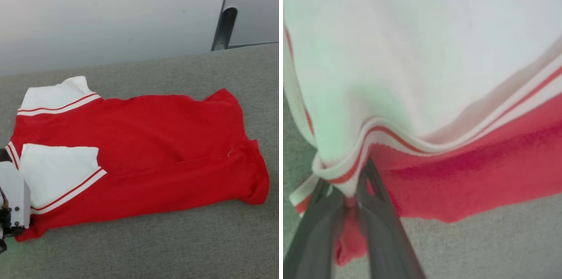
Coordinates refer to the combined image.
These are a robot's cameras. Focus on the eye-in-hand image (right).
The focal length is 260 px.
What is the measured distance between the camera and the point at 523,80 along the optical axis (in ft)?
0.328

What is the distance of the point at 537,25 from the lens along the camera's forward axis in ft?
0.303

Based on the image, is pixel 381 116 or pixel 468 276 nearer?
pixel 381 116

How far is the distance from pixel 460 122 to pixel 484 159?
2.4 cm

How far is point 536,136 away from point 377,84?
0.237ft

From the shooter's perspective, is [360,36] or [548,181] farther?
[548,181]

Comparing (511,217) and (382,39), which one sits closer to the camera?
(382,39)

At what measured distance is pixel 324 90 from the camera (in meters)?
0.069

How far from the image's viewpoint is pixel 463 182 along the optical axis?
11.5cm

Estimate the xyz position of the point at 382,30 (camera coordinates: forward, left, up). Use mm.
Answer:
(69, 10, 30)

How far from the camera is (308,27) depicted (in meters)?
0.061

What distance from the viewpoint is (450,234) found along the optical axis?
0.141m

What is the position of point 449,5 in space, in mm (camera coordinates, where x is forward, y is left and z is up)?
(75, -8, 38)

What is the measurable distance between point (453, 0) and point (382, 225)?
2.54 inches

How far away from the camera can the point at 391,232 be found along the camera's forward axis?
0.065 metres

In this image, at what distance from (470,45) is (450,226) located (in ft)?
0.293

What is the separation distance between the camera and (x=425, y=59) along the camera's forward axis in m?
0.080
